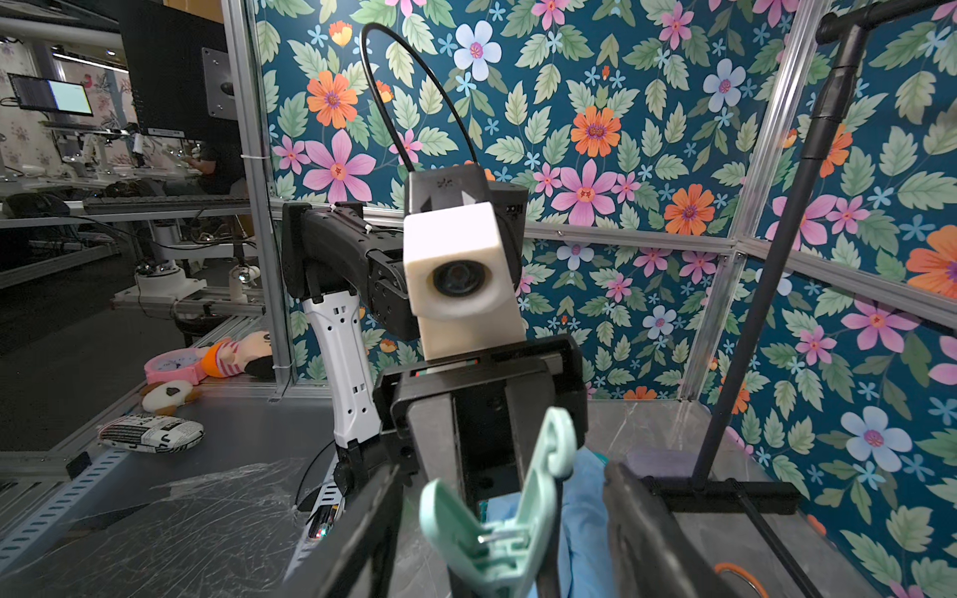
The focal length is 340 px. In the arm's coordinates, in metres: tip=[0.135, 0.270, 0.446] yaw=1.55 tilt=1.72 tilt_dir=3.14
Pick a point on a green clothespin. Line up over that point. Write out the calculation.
Green clothespin: at (496, 538)
Where the gripper would land: (491, 517)
Error right in the picture ≈ 0.001 m
Error up in the picture ≈ -0.006 m
Picture right, in the arm's axes = (cos(yaw), sin(yaw)) = (cos(1.55), sin(1.55)) = (0.021, 1.000)
Picture up, in the arm's axes = (-sin(yaw), cos(yaw)) = (-1.000, 0.021)
Move = error right × picture right + error up × picture up = 0.001 × (0.021, 1.000) + (-0.006) × (-1.000, 0.021) = (0.006, 0.001) m
Goal = tip + move = (0.135, 0.270) + (0.006, 0.001) = (0.141, 0.271) m
Length of the move = √(0.006² + 0.001²) = 0.006 m
Already lined up (within 0.02 m)? 0.006 < 0.02, so yes
